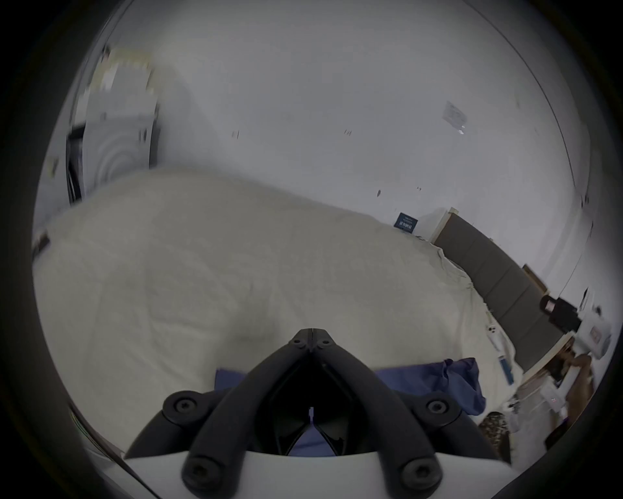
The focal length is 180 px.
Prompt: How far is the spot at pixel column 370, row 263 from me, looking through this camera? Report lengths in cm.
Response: ~64.0 centimetres

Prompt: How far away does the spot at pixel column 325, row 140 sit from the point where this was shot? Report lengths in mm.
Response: ~959 millimetres

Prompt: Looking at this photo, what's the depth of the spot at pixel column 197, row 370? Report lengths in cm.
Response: ~20.1 centimetres

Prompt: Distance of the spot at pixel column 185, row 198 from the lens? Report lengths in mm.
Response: ~570 millimetres

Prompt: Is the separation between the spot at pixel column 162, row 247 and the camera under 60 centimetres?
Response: Yes

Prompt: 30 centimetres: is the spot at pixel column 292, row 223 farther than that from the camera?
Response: Yes

